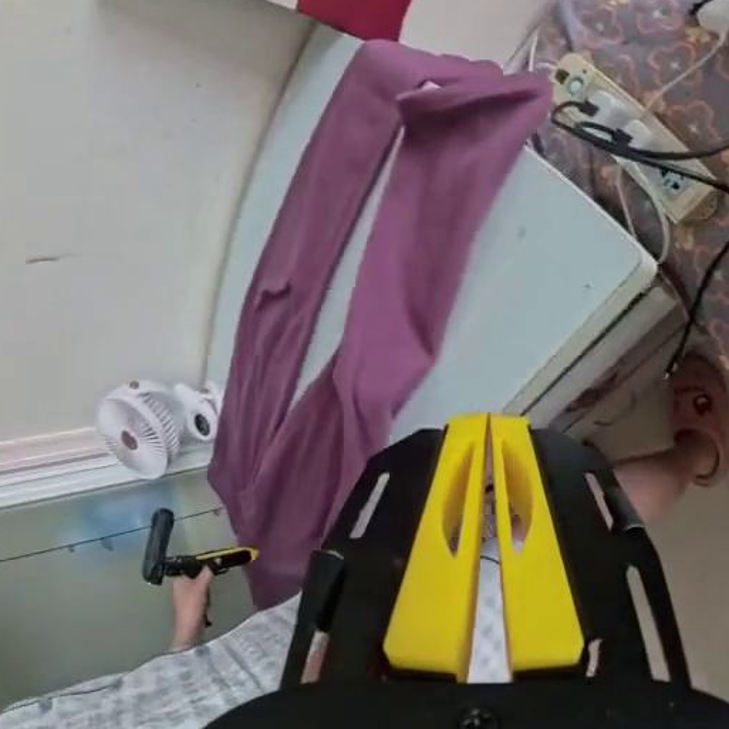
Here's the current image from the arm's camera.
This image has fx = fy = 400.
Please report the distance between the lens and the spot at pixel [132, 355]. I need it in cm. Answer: 75.7
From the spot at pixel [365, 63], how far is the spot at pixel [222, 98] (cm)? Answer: 26.2
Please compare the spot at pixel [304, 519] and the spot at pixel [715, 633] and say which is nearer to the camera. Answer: spot at pixel [304, 519]
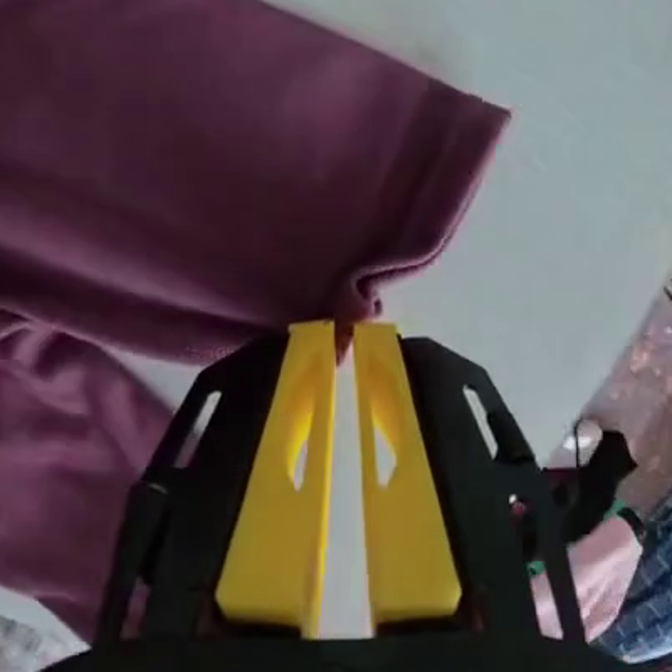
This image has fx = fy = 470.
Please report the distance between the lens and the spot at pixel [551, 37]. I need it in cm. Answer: 16.7
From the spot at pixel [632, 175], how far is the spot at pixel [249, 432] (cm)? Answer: 22.3
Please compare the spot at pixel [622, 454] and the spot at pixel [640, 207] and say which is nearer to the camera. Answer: spot at pixel [640, 207]
